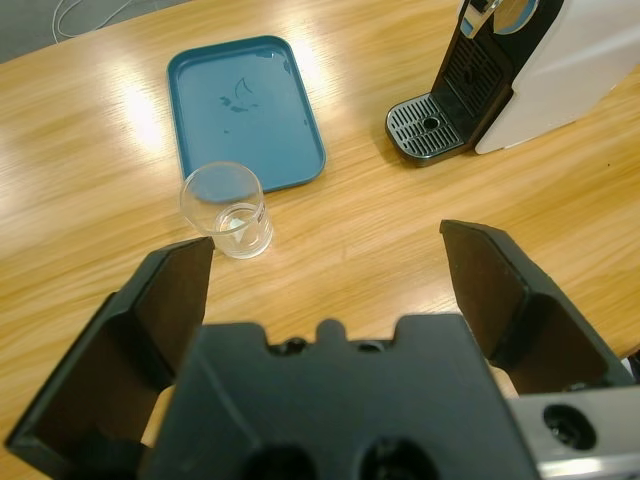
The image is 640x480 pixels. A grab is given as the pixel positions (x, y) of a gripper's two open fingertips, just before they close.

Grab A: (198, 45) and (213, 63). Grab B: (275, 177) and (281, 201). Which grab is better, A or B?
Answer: A

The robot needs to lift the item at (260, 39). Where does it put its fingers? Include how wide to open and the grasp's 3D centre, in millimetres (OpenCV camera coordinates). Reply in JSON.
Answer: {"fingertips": [[295, 104], [315, 100]], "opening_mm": 27, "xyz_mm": [-27, -206, 392]}

